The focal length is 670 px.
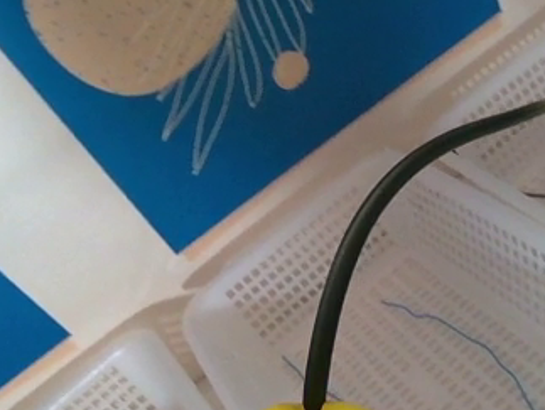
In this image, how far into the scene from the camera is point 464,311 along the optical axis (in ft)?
1.931

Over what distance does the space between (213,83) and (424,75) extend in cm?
22.6

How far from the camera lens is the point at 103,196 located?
1.946ft

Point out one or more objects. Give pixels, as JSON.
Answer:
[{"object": "black cable", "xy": [355, 248]}]

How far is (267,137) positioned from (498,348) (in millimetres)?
280

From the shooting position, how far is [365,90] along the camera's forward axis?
0.653 metres

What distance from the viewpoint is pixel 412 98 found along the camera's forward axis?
68.0 cm

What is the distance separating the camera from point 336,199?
0.642 metres

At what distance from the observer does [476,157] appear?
651mm

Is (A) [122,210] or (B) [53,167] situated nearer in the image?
(B) [53,167]

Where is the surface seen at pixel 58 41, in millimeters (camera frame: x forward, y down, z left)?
(524, -128, 167)

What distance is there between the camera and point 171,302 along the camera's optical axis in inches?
26.41

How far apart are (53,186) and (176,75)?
0.462 feet

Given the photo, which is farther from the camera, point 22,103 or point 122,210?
point 122,210

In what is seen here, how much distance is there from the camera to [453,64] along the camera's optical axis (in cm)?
68.2

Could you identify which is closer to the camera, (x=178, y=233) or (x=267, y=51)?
(x=267, y=51)

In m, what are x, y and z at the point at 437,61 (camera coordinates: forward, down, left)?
(0.672, -0.148, -0.170)

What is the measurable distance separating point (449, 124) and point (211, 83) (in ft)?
0.756
